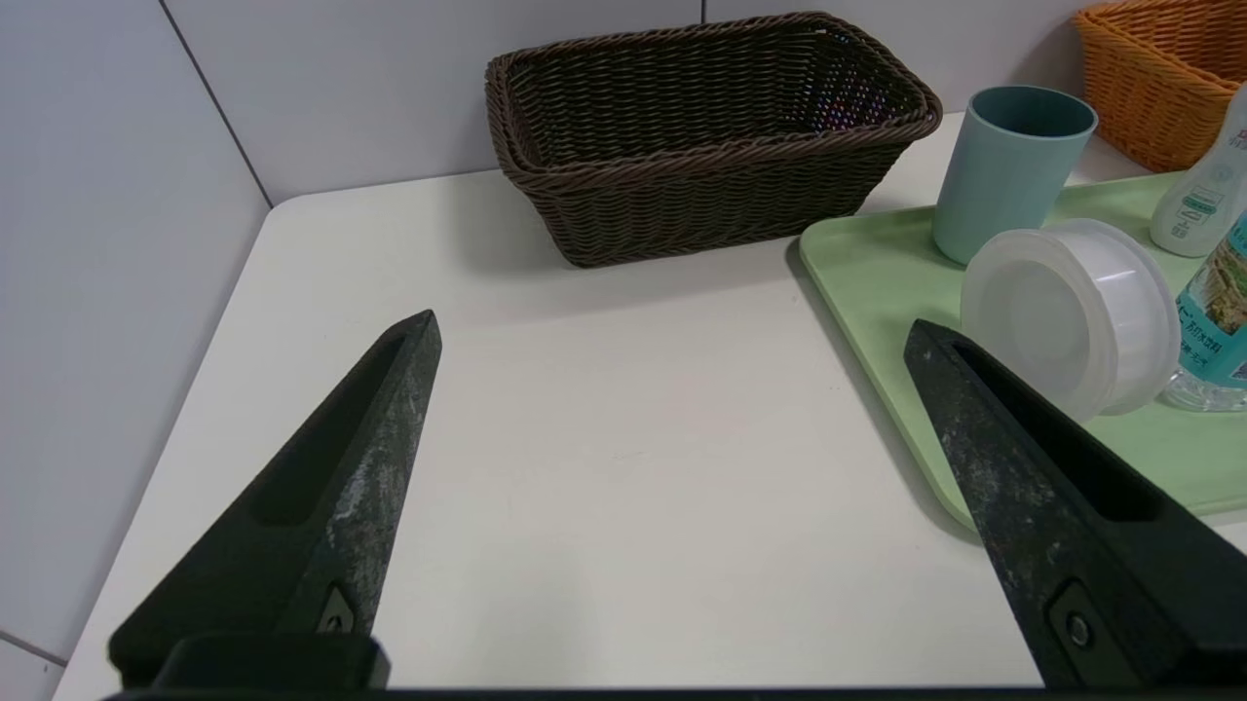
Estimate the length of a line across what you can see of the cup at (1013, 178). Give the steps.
True size ≈ 6.9 cm
Edges: (955, 147), (1055, 200)
Size in pixels = √((1055 − 955)² + (200 − 147)²) = 113 px
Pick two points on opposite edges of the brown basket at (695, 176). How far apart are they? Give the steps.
True size ≈ 29.0 cm
Edges: (500, 165), (939, 103)
Size in pixels = √((939 − 500)² + (165 − 103)²) = 443 px
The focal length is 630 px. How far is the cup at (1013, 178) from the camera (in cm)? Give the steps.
Distance = focal length × true size / size in pixels = 630 × 6.9 / 113 = 38.5 cm
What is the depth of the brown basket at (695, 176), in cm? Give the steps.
Distance = focal length × true size / size in pixels = 630 × 29.0 / 443 = 41.2 cm
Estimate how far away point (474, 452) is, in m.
0.360
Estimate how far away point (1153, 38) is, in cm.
56.4
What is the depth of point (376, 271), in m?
0.487
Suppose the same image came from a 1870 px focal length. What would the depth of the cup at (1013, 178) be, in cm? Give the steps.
Distance = focal length × true size / size in pixels = 1870 × 6.9 / 113 = 114.2 cm
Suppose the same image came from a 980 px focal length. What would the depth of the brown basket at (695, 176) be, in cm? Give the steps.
Distance = focal length × true size / size in pixels = 980 × 29.0 / 443 = 64.2 cm
